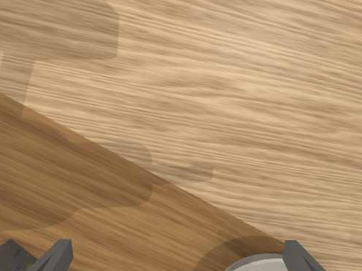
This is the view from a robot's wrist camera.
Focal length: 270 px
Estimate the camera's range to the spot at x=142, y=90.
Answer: 15.6 cm
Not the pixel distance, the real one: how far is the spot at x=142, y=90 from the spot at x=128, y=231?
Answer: 10.1 cm
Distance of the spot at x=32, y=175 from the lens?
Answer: 17.1 cm
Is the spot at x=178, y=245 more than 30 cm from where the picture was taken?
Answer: no
